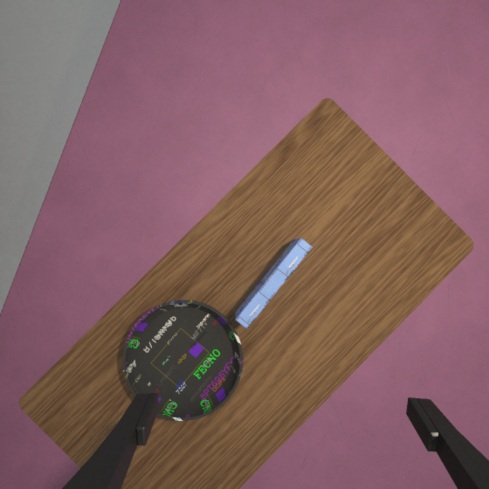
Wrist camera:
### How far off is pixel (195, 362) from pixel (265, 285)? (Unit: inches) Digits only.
5

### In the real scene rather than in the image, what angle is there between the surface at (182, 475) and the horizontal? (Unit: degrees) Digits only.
0

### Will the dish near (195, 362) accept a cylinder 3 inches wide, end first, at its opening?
yes

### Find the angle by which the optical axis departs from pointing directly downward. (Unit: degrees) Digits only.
2

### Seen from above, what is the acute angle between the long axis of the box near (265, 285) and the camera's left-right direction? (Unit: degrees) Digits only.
51

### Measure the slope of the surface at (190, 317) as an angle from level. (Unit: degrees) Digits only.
0

